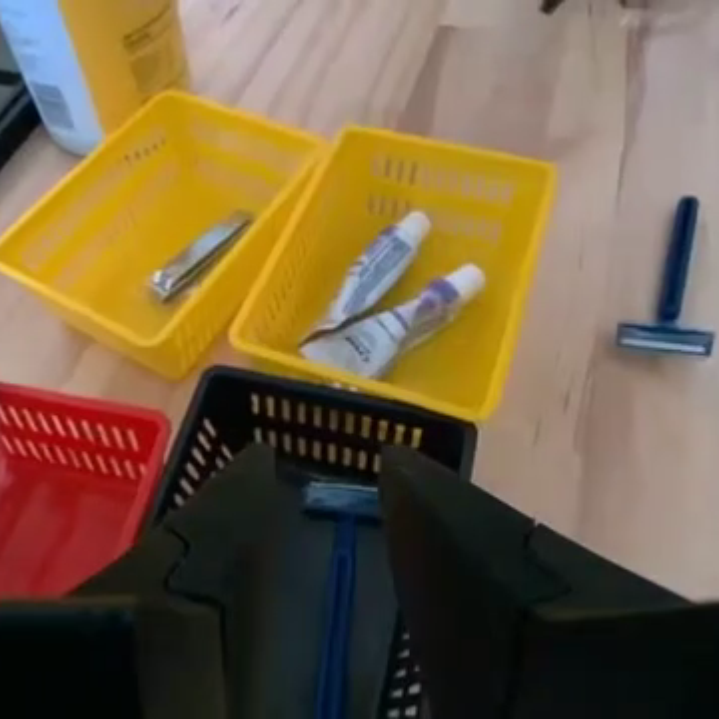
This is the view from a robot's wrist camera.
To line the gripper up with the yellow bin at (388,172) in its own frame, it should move 5.3 cm to the right and 3.4 cm up.
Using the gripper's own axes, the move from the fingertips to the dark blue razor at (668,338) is 17.8 cm to the right, 3.7 cm down and 19.5 cm forward.
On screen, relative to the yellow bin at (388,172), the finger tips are lower.
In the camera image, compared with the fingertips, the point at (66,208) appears higher.
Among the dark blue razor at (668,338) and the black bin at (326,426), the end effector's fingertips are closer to the black bin.
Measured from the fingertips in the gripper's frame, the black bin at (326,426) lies 1.3 cm to the right, 6.2 cm down and 15.3 cm forward.
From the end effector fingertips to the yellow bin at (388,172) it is 27.7 cm.
